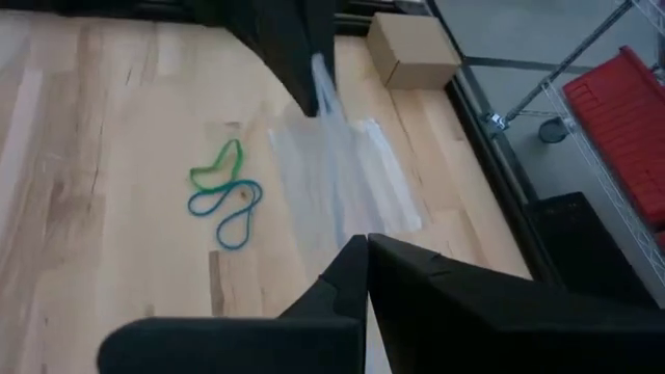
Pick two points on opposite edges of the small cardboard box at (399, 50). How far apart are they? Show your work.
Actual span ≈ 12.6 cm
Endpoints: (369, 50), (454, 50)
Span in the image = 454 − 369 = 85 px
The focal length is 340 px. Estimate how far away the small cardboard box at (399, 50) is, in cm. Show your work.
Depth = focal length × actual span ÷ span in the image = 340 × 12.6 ÷ 85 = 50.4 cm
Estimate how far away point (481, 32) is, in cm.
210.5
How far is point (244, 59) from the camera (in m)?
0.454
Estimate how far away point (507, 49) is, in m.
2.084
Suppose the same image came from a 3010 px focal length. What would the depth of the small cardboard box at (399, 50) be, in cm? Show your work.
Depth = focal length × actual span ÷ span in the image = 3010 × 12.6 ÷ 85 = 446.2 cm
